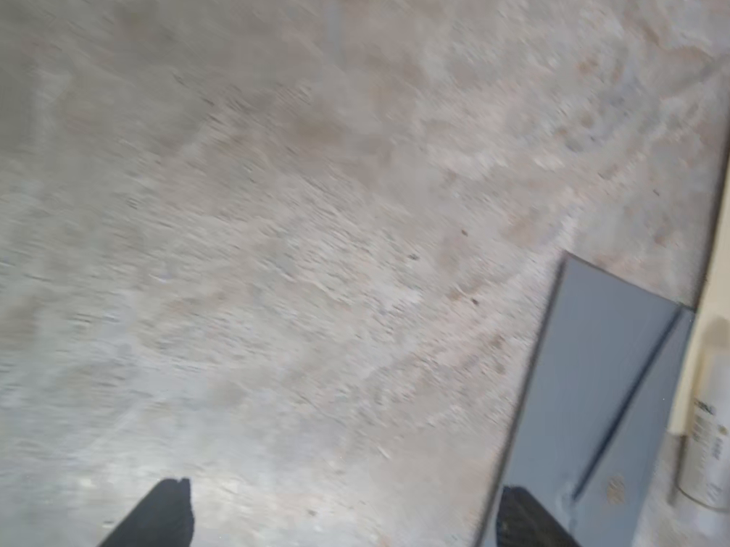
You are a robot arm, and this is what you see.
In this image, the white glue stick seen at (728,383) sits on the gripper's right.
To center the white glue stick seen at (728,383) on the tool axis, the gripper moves 23.7 centimeters to the right and 12.5 centimeters down.
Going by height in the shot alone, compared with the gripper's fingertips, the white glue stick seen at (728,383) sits higher.
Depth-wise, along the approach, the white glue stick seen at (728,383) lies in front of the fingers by 16.0 centimeters.
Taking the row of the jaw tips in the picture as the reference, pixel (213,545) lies below it.
